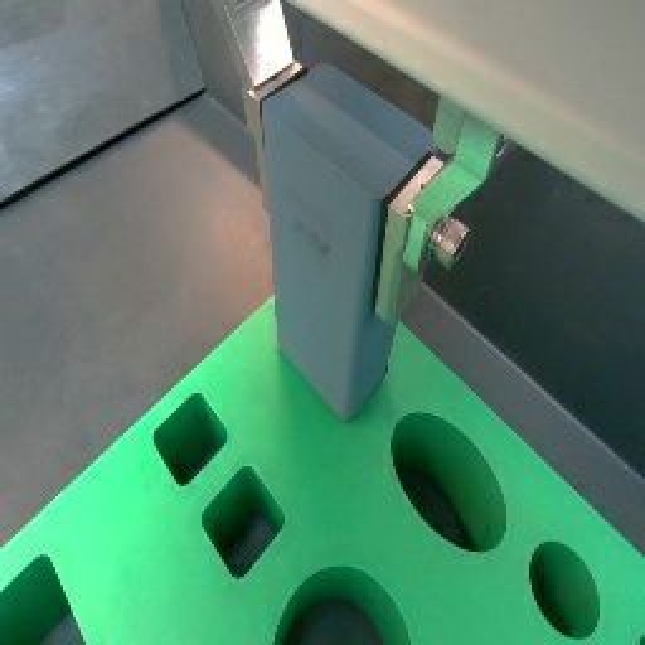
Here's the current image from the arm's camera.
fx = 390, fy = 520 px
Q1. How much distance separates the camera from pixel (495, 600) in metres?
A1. 0.152 m

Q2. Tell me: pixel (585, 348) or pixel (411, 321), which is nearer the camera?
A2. pixel (585, 348)

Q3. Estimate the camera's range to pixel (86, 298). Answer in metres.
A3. 0.281 m

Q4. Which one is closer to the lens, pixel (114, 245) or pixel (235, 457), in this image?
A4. pixel (235, 457)

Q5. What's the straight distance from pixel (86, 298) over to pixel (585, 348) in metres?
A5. 0.329 m

